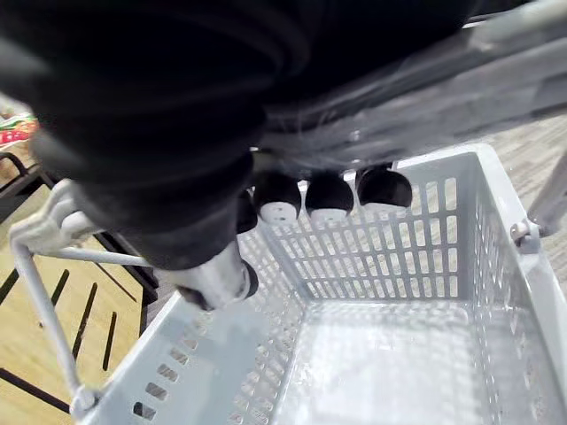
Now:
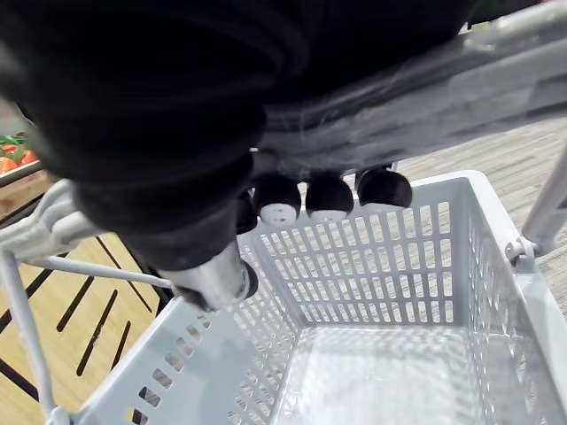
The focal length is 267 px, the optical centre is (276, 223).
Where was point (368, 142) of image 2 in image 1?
on the gripper
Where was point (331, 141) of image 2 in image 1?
on the gripper
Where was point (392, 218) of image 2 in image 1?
hidden
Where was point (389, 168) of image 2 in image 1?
on the gripper
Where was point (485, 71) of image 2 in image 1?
on the gripper
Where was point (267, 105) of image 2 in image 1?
on the gripper
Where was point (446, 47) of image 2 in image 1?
on the gripper
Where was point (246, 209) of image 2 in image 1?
on the gripper
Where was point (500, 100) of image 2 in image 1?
on the gripper
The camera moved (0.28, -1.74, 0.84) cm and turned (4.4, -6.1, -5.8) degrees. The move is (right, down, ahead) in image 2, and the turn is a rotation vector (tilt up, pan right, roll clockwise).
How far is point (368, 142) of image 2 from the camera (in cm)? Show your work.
In image 1: it moves with the camera, so can't triangulate
Depth ≈ 8.3 cm
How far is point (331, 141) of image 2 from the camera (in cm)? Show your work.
In image 1: it moves with the camera, so can't triangulate
Depth ≈ 8.4 cm
